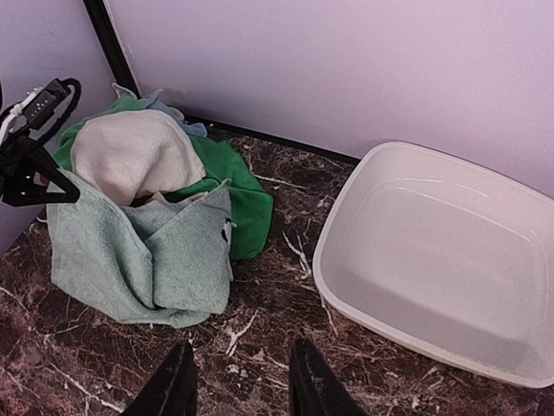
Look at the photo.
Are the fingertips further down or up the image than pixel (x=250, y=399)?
up
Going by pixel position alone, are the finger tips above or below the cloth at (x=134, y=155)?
below
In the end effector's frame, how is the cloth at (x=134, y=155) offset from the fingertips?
5.6 inches to the left, 2.1 inches down, 13.0 inches forward
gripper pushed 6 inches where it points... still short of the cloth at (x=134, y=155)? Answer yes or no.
yes
